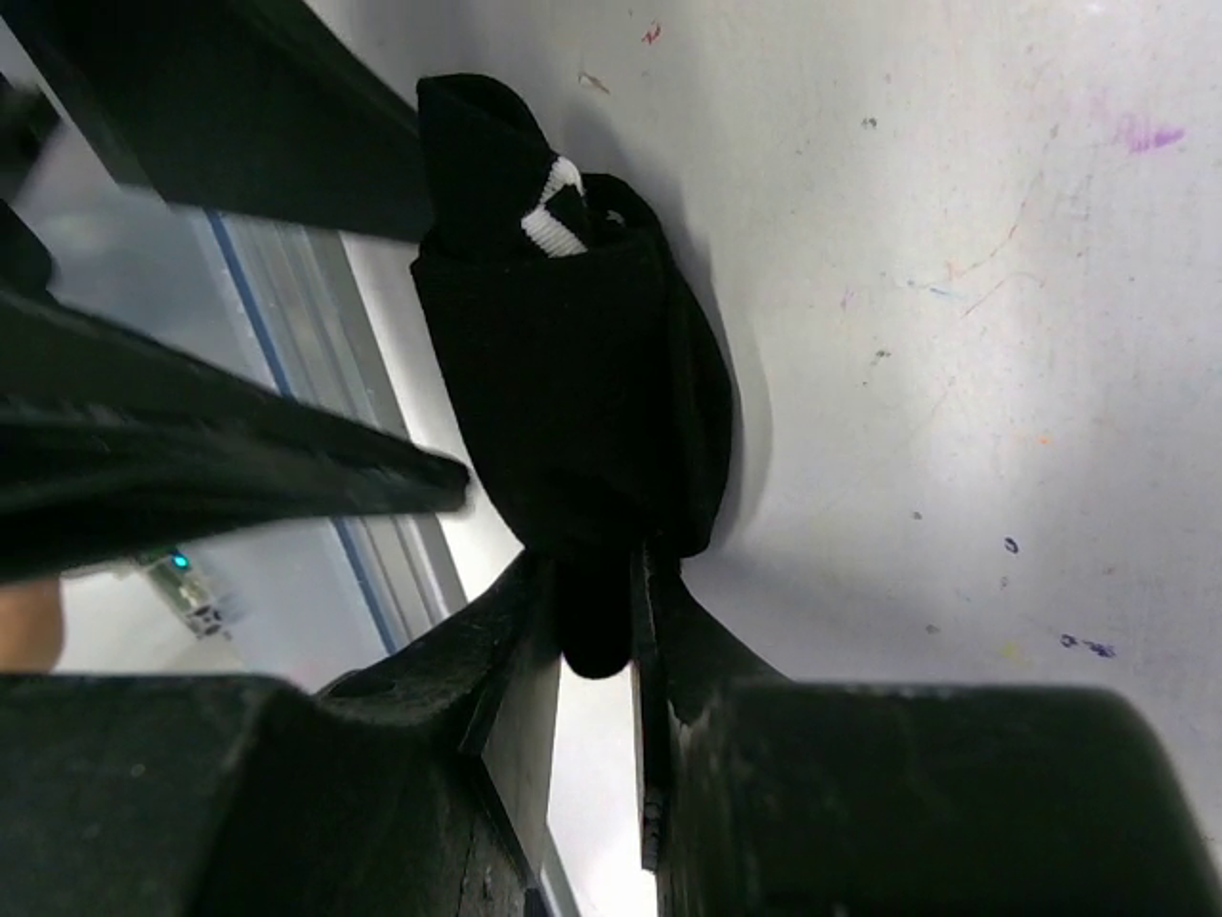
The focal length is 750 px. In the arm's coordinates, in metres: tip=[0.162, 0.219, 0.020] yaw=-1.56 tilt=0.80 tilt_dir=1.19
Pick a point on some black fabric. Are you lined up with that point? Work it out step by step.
Black fabric: pixel (587, 381)
Going straight down, the gripper lands at: (642, 519)
Error right in the image ≈ 0.007 m (measured parallel to the ground, though from here the point appears left of the landing spot)
Error up in the image ≈ 0.044 m
Image right, in the arm's axes = (cos(yaw), sin(yaw)) = (cos(-1.56), sin(-1.56)) = (0.011, -1.000)
Image up, in the arm's axes = (-sin(yaw), cos(yaw)) = (1.000, 0.011)
Move = error right × image right + error up × image up = 0.007 × (0.011, -1.000) + 0.044 × (1.000, 0.011) = (0.044, -0.007) m
Goal = tip + move = (0.162, 0.219) + (0.044, -0.007) = (0.206, 0.212) m
Length of the move = √(0.044² + (-0.007)²) = 0.045 m
Lined up (within 0.02 m)? 0.045 ≥ 0.02, so no
